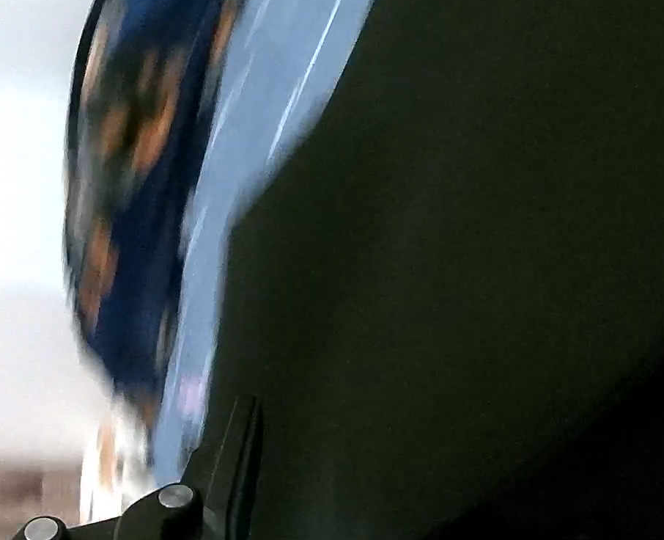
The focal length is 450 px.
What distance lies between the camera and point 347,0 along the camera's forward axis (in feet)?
0.606

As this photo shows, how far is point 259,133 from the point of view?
27.9 cm

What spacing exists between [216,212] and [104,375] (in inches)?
16.89

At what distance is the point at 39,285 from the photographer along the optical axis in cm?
67.6

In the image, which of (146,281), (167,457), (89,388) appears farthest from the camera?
(89,388)

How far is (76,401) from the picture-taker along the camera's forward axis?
0.915 meters

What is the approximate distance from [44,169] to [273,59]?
1.542ft

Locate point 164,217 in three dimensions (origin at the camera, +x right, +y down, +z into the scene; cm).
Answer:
(-16.9, -5.5, 43.5)

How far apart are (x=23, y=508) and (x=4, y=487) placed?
90 millimetres

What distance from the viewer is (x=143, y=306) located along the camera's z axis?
1.652 feet

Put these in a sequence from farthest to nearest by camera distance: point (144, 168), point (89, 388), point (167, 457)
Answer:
1. point (89, 388)
2. point (167, 457)
3. point (144, 168)

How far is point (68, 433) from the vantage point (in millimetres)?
988

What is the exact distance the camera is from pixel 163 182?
40.9cm

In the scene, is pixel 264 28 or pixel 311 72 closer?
pixel 311 72

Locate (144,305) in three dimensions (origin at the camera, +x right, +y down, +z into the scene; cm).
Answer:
(-22.2, 4.1, 50.2)

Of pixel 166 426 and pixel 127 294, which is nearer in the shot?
pixel 127 294

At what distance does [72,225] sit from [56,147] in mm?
116

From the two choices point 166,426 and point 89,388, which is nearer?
point 166,426

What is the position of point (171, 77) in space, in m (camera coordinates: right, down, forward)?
(-0.143, -0.176, 0.364)

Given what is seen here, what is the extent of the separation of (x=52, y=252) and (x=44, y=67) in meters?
0.316

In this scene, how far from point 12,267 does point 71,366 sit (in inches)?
11.57

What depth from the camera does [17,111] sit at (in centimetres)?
47.3

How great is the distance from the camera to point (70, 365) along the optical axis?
2.720ft
